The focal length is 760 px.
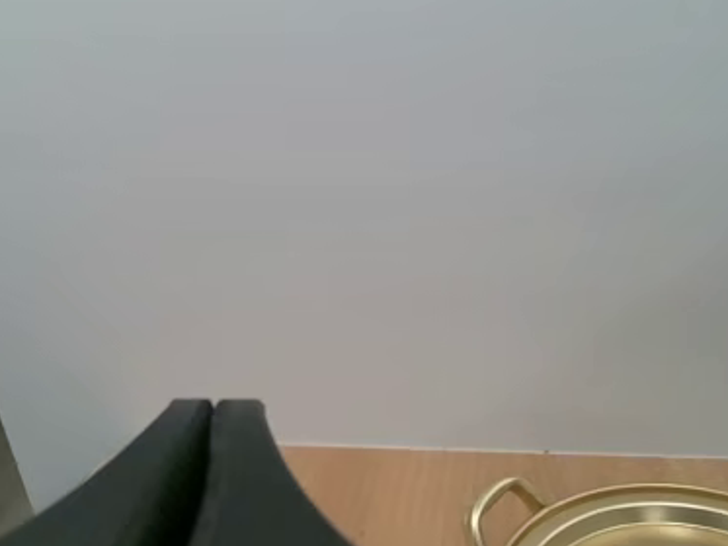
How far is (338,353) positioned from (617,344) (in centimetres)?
18.8

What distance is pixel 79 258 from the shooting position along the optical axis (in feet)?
1.842

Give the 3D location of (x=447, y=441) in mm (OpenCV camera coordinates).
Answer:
(60, 123, 567)

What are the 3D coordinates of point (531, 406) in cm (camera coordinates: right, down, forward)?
(11.5, 9.2, 54.2)

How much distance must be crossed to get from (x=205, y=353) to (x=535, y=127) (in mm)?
291

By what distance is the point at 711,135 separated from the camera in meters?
0.448

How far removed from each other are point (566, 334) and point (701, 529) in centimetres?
16.1

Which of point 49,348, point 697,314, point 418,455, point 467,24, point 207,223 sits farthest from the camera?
point 49,348

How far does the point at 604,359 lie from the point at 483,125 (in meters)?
0.177

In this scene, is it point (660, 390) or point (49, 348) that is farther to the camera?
point (49, 348)

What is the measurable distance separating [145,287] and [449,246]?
9.00 inches

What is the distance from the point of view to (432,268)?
513 mm

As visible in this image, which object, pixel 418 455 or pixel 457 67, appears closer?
pixel 457 67

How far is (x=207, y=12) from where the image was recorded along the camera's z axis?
465mm

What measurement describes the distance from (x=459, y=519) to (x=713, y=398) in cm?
18.3

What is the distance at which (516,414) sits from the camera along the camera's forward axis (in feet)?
1.794

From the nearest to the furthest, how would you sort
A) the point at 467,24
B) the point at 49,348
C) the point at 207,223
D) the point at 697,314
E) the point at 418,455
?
the point at 467,24
the point at 697,314
the point at 207,223
the point at 418,455
the point at 49,348

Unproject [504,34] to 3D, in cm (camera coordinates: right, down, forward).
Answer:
(8.1, -13.9, 44.4)

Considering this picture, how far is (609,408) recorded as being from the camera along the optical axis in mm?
531

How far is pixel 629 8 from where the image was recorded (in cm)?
42.7

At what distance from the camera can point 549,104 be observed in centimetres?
45.6

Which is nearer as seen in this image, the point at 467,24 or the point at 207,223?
the point at 467,24

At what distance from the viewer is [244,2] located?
0.458 metres
